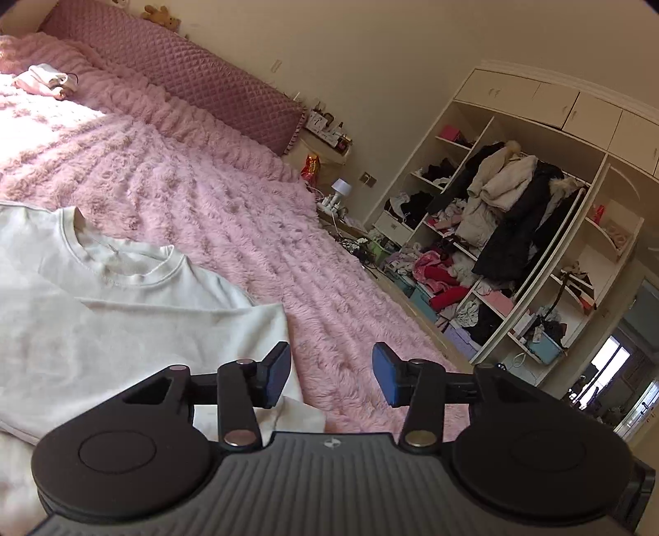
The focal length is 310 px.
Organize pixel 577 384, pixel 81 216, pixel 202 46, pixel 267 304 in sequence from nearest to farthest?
pixel 81 216, pixel 267 304, pixel 202 46, pixel 577 384

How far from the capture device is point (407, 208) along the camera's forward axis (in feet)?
9.02

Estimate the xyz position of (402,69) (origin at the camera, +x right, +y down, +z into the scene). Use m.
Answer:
(0.621, -1.771, 2.176)

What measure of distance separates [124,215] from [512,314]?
1.99 meters

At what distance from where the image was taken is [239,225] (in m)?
0.67

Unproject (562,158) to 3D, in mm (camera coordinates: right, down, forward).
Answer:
(1858, -938, 1818)

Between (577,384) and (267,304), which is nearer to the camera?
(267,304)

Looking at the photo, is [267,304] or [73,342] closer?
[73,342]

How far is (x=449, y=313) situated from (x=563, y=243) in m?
0.94

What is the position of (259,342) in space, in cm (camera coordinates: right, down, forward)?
(-8.6, 7.9, 36.2)

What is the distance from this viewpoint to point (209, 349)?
0.30 m

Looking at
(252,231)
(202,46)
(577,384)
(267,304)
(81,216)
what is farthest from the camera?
(577,384)

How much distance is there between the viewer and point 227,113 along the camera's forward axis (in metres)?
1.63

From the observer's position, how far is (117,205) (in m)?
0.41

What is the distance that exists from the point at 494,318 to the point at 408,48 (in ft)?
7.48

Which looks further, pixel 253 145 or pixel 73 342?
pixel 253 145

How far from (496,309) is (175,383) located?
2104mm

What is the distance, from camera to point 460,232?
2.17m

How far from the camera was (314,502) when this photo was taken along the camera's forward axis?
4.5cm

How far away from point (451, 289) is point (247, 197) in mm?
1631

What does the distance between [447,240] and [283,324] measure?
7.091 ft

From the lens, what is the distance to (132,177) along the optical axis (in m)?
0.54

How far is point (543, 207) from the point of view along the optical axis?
5.719 ft
